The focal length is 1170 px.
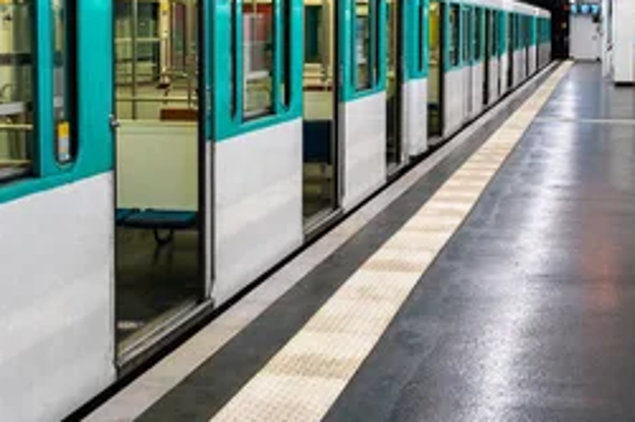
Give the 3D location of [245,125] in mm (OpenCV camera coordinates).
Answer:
(-414, -486, 6657)

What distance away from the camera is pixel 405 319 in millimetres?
6144

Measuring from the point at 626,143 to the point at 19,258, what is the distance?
12.7 metres

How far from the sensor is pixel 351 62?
9392 millimetres

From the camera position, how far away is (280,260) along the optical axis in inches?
297

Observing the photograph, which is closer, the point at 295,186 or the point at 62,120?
the point at 62,120

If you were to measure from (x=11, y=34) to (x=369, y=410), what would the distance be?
6.59ft

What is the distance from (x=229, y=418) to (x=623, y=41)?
1077 inches

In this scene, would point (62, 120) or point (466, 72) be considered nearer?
point (62, 120)

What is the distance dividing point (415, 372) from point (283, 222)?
2552 mm

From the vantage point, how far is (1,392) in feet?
12.9

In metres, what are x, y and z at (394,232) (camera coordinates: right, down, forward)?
(0.56, 0.15, 8.75)

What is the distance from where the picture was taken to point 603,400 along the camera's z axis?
495 centimetres

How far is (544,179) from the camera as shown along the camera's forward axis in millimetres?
11933

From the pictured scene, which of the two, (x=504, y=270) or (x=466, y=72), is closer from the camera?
(x=504, y=270)

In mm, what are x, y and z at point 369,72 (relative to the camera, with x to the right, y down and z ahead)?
(462, -1239, 10470)

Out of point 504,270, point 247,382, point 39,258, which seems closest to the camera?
point 39,258

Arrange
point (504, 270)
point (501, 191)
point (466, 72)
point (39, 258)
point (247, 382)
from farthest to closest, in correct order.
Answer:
point (466, 72), point (501, 191), point (504, 270), point (247, 382), point (39, 258)

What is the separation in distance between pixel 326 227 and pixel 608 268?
2.17 metres

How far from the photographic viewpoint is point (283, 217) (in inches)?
300

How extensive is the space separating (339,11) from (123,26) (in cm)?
201

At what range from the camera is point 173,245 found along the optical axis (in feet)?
28.5

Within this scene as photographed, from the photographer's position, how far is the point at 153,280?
24.4ft
